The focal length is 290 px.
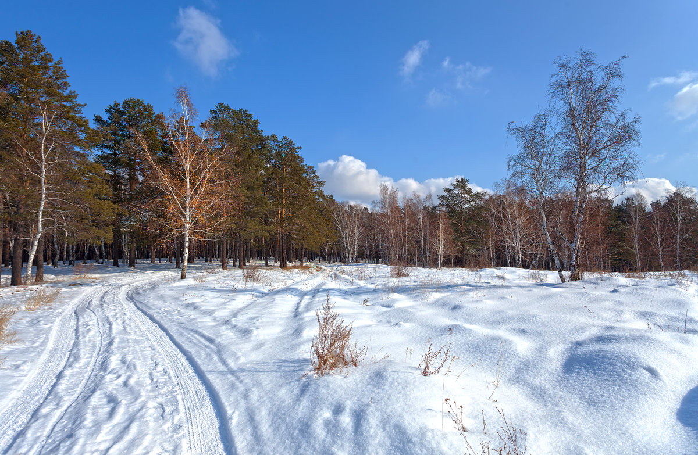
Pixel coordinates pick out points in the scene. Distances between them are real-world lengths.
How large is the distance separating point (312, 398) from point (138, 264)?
1296 inches

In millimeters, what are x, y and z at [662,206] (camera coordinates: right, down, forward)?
(33924, -2268, 31625)

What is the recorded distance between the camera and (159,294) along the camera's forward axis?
1075cm

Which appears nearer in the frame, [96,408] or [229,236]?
[96,408]

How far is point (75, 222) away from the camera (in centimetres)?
1553

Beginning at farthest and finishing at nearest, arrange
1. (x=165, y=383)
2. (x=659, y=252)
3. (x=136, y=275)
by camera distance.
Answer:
(x=659, y=252)
(x=136, y=275)
(x=165, y=383)

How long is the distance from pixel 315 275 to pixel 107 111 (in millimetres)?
23231

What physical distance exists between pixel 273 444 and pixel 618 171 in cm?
1131

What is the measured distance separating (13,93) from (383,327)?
840 inches

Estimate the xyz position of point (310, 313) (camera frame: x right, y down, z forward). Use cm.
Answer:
(-91, 206, 698)

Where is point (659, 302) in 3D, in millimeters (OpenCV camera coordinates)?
(6047, 1459, 5680)

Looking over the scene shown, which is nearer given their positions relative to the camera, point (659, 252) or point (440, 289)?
point (440, 289)

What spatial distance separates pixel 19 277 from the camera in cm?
1486

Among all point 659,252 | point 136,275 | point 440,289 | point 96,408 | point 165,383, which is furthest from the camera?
point 659,252

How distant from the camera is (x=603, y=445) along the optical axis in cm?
237

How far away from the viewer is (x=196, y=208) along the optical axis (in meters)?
15.5

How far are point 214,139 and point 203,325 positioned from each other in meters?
13.2

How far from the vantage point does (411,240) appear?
40.9m

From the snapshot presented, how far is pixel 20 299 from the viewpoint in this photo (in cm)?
1030

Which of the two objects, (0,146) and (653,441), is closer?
(653,441)

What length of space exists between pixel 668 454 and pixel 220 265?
1344 inches

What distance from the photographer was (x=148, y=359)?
4.64 meters

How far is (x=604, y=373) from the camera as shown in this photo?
11.0 ft
